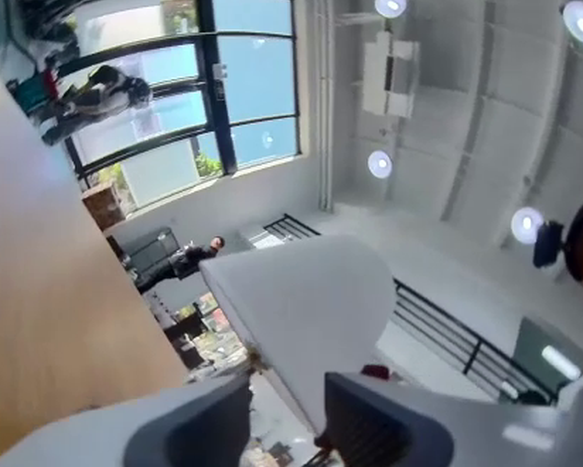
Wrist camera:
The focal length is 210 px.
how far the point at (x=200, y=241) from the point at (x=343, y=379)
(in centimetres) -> Around 410.6cm
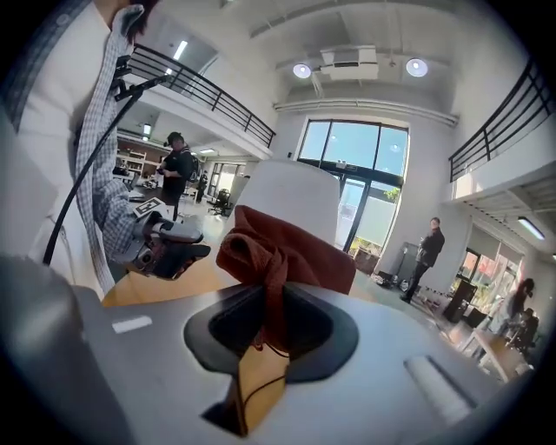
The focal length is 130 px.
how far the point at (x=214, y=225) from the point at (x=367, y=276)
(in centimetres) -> Around 392.3cm
